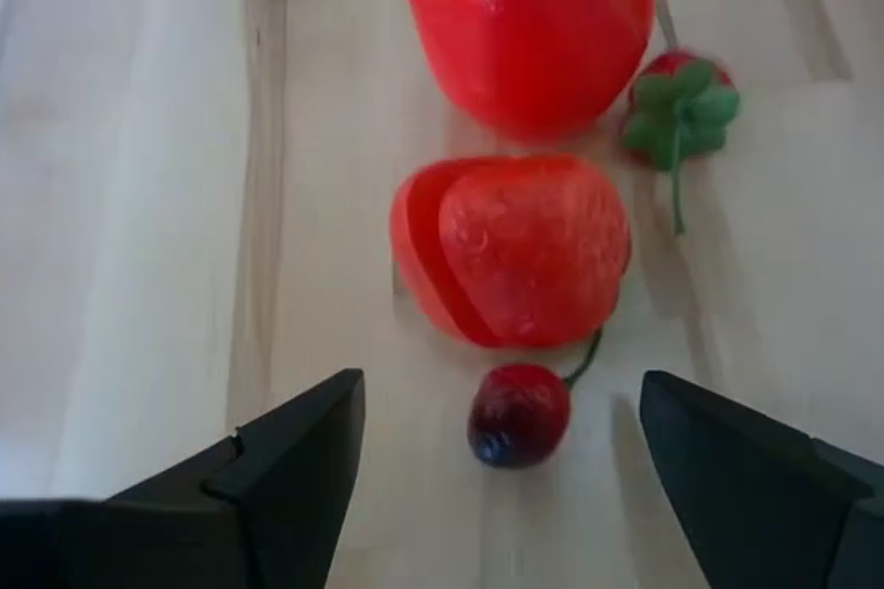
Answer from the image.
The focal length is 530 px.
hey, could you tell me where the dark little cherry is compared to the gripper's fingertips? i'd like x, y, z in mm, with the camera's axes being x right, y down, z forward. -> (2, 4, -4)
